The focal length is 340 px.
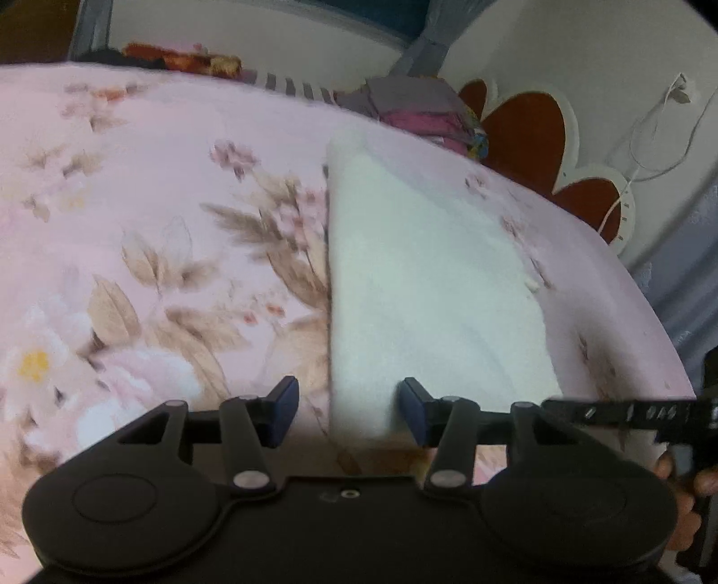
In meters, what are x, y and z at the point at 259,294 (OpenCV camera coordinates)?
(-0.054, -0.006, 0.190)

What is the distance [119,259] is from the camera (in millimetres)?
161

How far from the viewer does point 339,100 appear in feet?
4.948

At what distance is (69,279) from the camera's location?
0.137m

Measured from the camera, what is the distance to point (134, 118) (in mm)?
256

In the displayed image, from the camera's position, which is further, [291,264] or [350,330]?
[291,264]

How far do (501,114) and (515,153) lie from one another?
11.07 inches

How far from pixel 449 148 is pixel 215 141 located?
127.2 centimetres

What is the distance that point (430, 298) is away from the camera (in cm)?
23.2

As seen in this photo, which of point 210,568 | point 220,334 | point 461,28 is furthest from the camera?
point 461,28

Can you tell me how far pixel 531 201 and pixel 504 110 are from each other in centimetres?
110.8

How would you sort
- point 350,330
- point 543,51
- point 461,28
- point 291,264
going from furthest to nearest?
1. point 461,28
2. point 543,51
3. point 291,264
4. point 350,330

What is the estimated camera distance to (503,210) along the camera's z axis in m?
0.513

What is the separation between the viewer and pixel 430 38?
4.635ft

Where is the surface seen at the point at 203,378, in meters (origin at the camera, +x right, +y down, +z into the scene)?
(-0.069, 0.034, 0.142)

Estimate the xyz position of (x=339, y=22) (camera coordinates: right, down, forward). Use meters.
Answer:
(-0.066, -1.562, 1.356)

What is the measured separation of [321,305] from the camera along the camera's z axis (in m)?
0.204

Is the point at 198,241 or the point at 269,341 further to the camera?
the point at 198,241

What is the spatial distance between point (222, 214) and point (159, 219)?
0.153 feet

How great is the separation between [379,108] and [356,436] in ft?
4.993

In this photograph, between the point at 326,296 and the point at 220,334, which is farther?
the point at 326,296

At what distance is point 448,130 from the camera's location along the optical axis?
128.4cm

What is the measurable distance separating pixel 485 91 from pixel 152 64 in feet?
5.417
